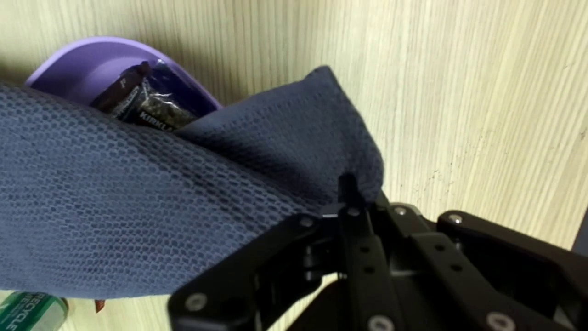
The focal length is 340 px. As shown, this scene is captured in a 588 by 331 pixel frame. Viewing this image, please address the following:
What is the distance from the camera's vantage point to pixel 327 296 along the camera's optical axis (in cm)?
8.8

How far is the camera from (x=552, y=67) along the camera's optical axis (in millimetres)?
262

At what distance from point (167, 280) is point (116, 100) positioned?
0.441 ft

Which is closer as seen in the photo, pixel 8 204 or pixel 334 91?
pixel 334 91

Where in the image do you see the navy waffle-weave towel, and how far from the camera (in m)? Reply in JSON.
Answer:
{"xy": [132, 197], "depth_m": 0.175}

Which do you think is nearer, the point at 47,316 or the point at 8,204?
the point at 8,204

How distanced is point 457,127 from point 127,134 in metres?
0.25

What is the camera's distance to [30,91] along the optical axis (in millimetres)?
184

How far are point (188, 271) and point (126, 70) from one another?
155mm

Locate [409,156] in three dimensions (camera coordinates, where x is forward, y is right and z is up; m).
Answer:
(0.288, 0.097, 0.005)

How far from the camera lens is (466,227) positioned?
0.378 feet

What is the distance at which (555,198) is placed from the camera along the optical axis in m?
0.31

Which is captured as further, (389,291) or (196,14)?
(196,14)

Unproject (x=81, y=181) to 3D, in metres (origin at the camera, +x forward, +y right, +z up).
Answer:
(0.180, -0.116, -0.011)

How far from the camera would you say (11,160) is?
0.19 meters

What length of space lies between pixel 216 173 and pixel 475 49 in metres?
0.22

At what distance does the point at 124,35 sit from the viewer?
24.6cm

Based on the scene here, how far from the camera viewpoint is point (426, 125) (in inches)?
10.96
